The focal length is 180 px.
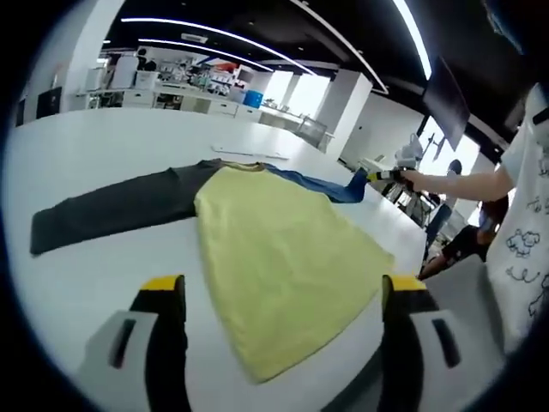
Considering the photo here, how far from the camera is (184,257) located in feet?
0.614

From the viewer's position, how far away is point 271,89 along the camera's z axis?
6.229 meters

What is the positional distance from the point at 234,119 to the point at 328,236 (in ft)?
3.167

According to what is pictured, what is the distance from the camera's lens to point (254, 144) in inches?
26.47

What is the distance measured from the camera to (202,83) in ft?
14.835

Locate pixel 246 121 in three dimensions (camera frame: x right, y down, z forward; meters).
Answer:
(-0.229, -0.511, 1.073)

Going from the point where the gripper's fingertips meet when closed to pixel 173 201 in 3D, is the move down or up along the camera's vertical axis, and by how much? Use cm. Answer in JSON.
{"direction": "up", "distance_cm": 4.9}

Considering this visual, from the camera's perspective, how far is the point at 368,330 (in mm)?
178

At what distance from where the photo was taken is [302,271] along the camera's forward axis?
0.782ft

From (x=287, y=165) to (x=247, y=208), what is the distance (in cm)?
33.4

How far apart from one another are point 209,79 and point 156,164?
240.57 inches

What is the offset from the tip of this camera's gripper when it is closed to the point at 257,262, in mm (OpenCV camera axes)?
(-29, 29, 100)

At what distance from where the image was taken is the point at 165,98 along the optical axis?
337.2 cm

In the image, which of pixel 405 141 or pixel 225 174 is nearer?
pixel 225 174

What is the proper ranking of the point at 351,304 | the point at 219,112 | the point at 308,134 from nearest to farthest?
the point at 351,304
the point at 219,112
the point at 308,134

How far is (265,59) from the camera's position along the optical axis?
5366 millimetres

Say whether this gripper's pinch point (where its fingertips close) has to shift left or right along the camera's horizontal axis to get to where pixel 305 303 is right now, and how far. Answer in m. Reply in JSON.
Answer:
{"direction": "right", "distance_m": 0.032}

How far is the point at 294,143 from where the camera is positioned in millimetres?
977

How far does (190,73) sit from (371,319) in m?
6.665

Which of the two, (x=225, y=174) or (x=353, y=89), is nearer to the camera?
(x=225, y=174)

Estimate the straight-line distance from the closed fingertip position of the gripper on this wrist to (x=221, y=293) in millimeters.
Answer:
91

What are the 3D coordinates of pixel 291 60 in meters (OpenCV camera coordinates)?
(0.295, -4.533, 4.555)

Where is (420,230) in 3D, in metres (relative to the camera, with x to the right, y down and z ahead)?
(0.623, 0.134, 0.627)

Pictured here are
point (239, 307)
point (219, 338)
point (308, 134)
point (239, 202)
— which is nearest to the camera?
point (219, 338)

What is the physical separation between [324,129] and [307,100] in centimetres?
325.2

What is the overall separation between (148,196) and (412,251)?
0.649m
